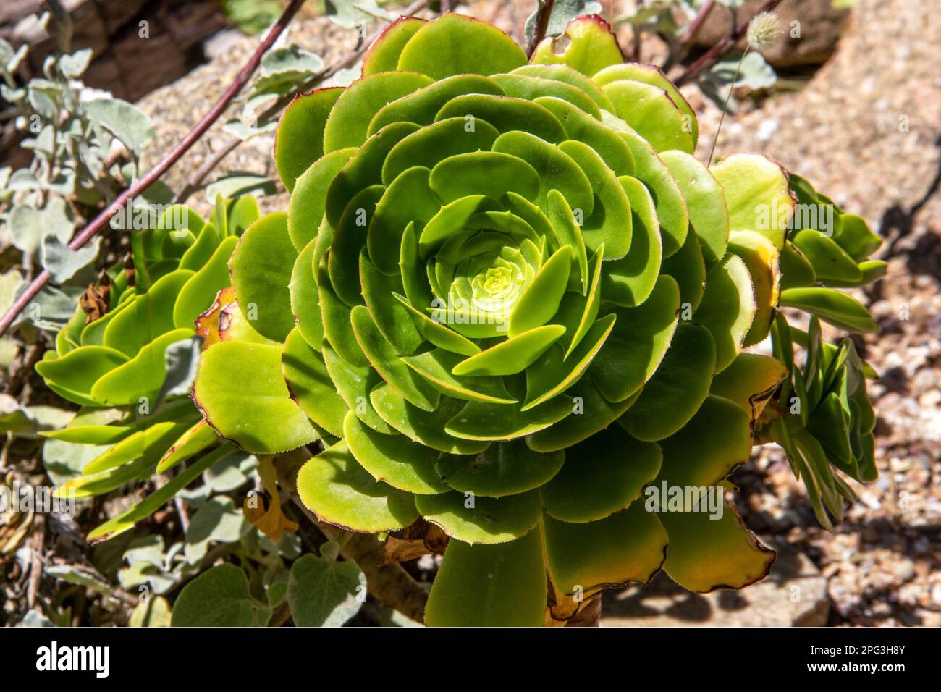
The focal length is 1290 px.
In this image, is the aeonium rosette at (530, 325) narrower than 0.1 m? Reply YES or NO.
NO
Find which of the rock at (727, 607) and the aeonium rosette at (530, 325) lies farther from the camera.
rock
